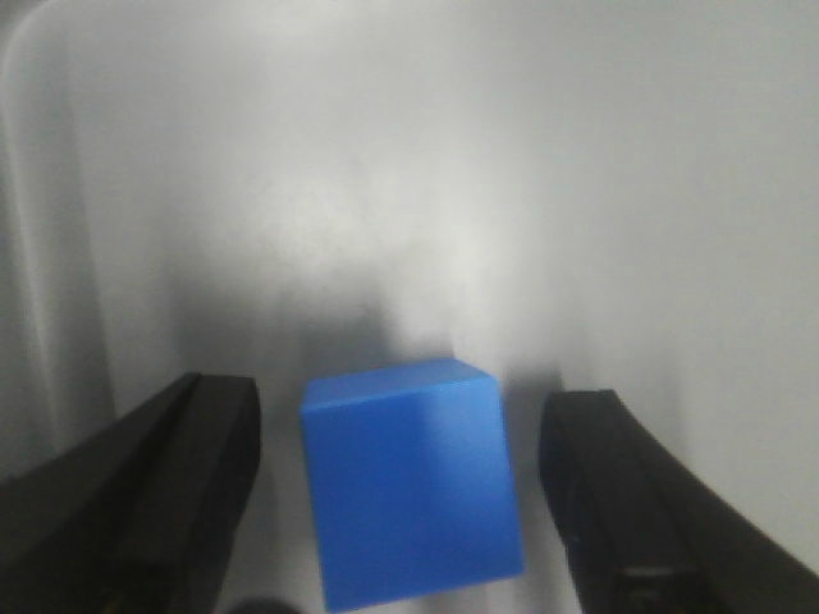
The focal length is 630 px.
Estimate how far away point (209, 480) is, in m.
0.087
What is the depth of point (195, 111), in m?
0.137
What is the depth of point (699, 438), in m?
0.142
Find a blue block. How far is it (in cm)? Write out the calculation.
Pixel: (411, 473)
Edges: (312, 497), (510, 467)
Span in the image = √((510 − 312)² + (497 − 467)²) = 200 px
True span ≈ 3.5 cm
Distance = focal length × true span ÷ span in the image = 630 × 3.5 ÷ 200 = 11.0 cm
